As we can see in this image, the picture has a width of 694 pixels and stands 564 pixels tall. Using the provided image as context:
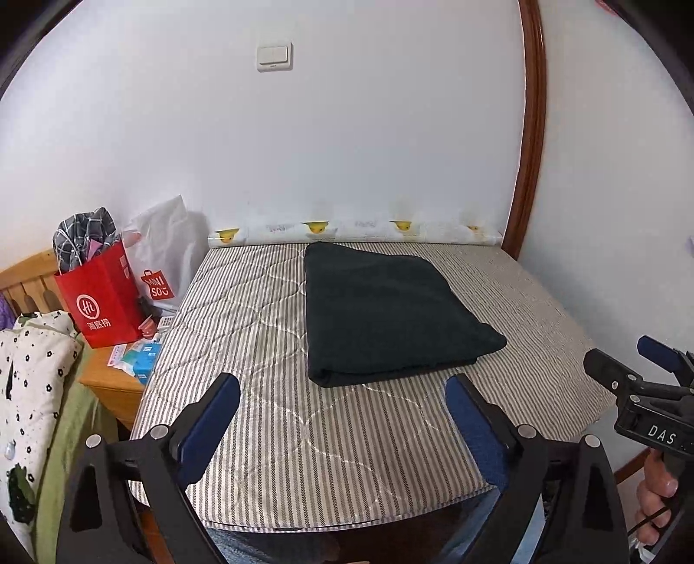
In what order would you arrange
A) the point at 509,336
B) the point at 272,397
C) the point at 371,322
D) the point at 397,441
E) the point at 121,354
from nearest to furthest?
the point at 397,441
the point at 272,397
the point at 371,322
the point at 509,336
the point at 121,354

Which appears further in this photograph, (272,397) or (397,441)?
(272,397)

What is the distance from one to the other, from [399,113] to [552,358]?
676 millimetres

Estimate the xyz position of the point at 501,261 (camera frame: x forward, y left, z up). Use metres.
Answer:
(0.706, -0.483, 0.117)

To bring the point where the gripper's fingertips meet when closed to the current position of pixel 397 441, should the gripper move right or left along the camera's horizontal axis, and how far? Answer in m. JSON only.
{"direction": "right", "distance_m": 0.067}

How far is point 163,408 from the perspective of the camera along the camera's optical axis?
11.35 inches

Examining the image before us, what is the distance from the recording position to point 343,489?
0.780 ft

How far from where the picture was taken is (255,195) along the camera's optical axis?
0.648 meters

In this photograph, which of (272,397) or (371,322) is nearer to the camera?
(272,397)

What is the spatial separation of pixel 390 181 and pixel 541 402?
2.070ft

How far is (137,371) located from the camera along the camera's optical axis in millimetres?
461

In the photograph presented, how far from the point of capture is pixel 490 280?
608mm

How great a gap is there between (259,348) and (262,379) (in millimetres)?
60

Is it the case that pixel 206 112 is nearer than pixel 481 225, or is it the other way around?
pixel 206 112

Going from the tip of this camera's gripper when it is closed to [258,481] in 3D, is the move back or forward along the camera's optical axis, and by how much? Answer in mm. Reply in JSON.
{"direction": "forward", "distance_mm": 105}

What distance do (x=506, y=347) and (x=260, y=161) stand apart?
2.299ft

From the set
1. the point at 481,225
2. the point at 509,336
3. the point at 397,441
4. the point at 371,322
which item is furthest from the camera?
the point at 481,225

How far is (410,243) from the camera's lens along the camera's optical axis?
73.0cm

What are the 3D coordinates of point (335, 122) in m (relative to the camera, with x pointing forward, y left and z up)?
(0.564, 0.018, 0.442)

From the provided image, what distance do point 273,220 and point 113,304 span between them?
0.503m

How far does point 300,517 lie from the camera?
20.8 cm

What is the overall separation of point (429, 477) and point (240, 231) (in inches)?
26.43

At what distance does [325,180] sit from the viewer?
65.3cm

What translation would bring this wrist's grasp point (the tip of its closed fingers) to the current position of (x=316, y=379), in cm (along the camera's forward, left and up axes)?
(20.0, 3.2, -6.6)

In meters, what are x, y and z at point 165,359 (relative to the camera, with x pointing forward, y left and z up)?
(0.358, 0.286, -0.097)

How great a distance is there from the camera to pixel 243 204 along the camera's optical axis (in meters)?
0.655

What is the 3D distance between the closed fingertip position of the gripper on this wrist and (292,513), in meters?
0.209
